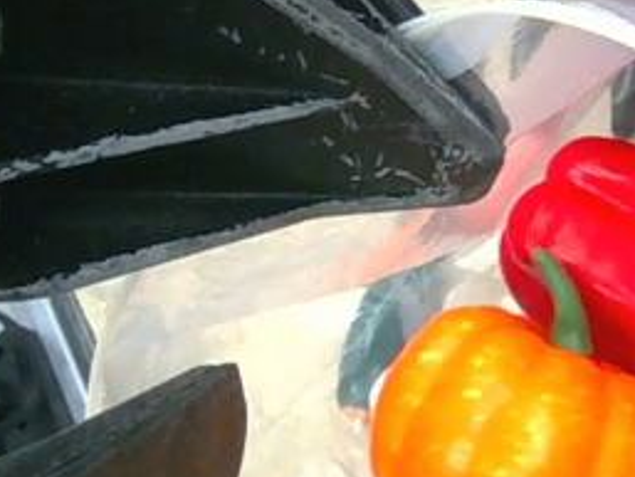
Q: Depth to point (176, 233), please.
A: 15.4 cm.
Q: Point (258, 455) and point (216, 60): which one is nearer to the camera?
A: Point (216, 60).
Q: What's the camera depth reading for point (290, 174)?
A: 15.8 cm.
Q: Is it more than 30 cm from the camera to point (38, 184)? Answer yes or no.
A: No.
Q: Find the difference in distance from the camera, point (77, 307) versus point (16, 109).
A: 38.8 cm.
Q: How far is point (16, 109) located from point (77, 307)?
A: 39.6 cm.
